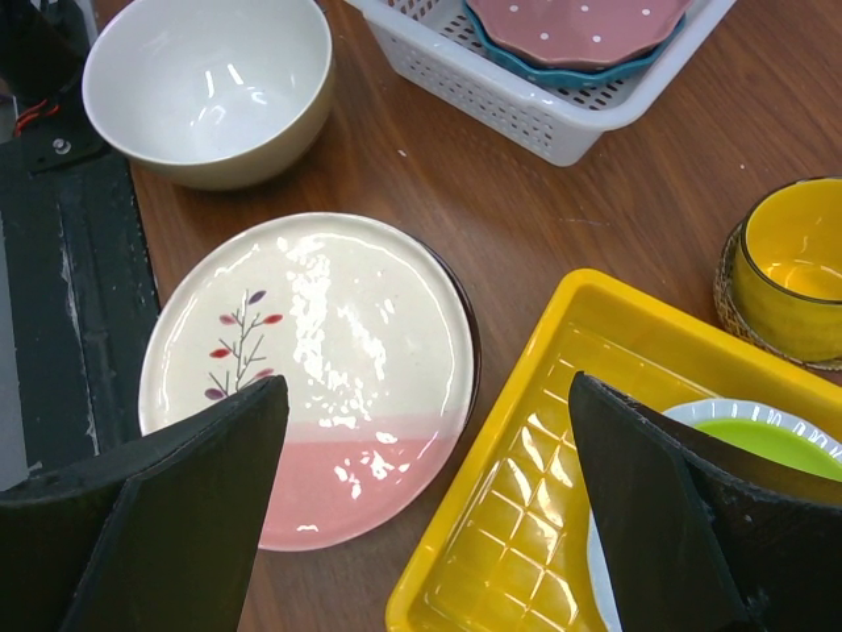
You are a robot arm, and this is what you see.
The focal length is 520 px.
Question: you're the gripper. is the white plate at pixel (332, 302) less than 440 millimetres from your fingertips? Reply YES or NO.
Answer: YES

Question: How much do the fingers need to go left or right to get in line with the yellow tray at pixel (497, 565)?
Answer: right by 44 millimetres

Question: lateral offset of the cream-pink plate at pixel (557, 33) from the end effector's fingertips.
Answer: right by 108 millimetres

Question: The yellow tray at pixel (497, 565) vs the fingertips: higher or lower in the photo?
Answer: lower

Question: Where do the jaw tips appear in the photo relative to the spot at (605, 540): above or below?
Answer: above

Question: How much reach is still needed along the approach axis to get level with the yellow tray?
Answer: about 11 millimetres

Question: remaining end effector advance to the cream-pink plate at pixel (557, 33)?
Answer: about 389 millimetres

